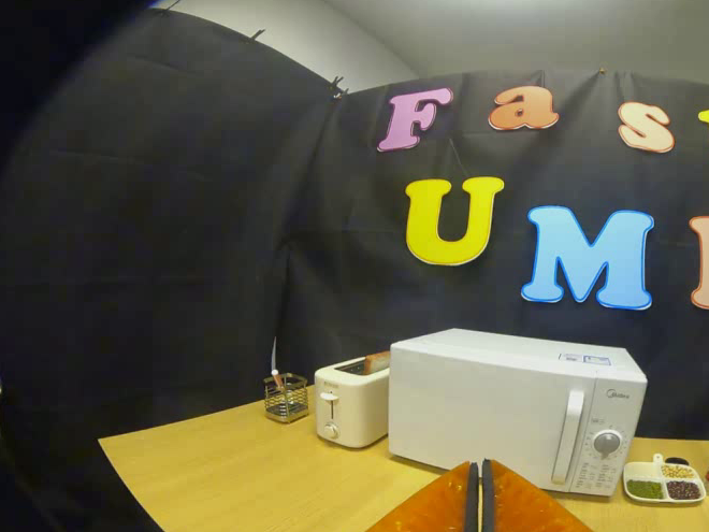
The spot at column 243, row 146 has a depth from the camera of 1190 millimeters.
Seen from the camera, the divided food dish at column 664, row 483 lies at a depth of 275 millimeters.
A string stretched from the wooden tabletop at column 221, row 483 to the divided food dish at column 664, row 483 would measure 735 millimeters.
